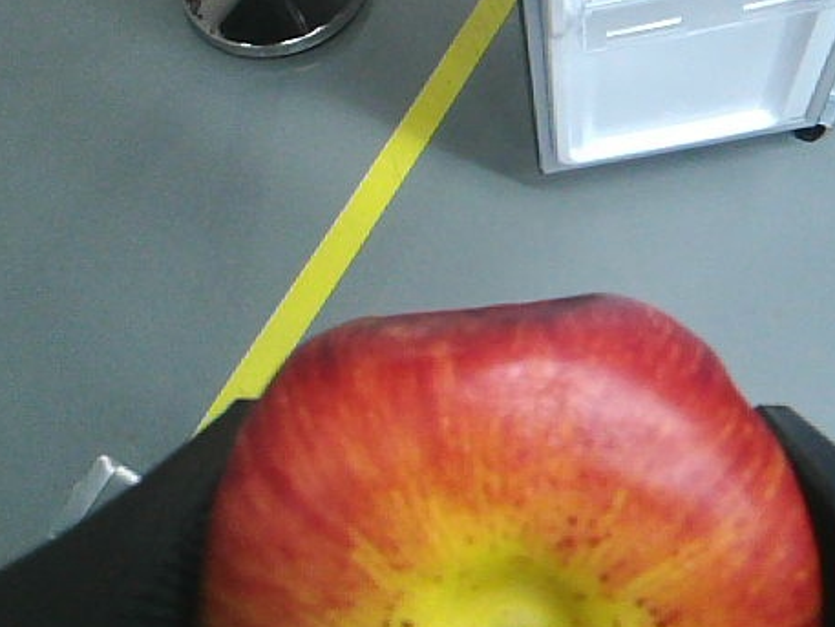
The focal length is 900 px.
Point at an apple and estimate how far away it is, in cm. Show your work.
Position in the image: (508, 507)
Opposite edges: (214, 502), (803, 502)
Span in the image = 803 - 214 = 589 px
Actual span ≈ 6.0 cm
Depth = focal length * actual span / span in the image = 900 * 6.0 / 589 = 9.2 cm
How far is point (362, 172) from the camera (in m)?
1.31
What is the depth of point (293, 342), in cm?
119.9
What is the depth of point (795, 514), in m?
0.09
